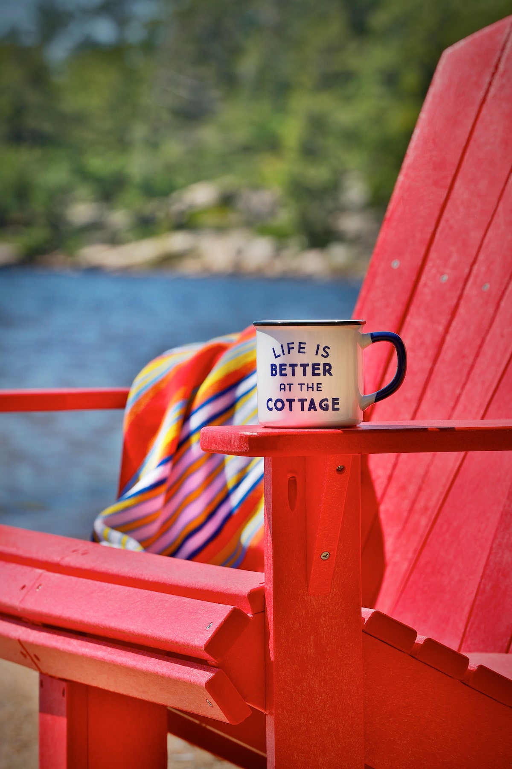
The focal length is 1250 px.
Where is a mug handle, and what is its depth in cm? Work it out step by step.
Pixel: (398, 368)
Endpoints: (382, 400), (390, 331)
Apparent size = √((390 - 382)² + (400 - 331)²) = 69 px
True size ≈ 5.4 cm
Depth = focal length · true size / apparent size = 1250 · 5.4 / 69 = 97.8 cm
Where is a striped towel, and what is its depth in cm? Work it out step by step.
Pixel: (179, 468)
Endpoints: (179, 557), (202, 345)
Apparent size = √((202 - 179)² + (557 - 345)²) = 213 px
True size ≈ 27.2 cm
Depth = focal length · true size / apparent size = 1250 · 27.2 / 213 = 159.6 cm
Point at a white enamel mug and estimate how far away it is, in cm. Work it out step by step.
Pixel: (317, 373)
Endpoints: (257, 379), (406, 361)
Apparent size = √((406 - 257)² + (379 - 361)²) = 150 px
True size ≈ 11.5 cm
Depth = focal length · true size / apparent size = 1250 · 11.5 / 150 = 95.8 cm
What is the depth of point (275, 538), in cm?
100.2
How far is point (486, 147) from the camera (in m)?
1.544
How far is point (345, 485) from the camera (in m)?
0.987
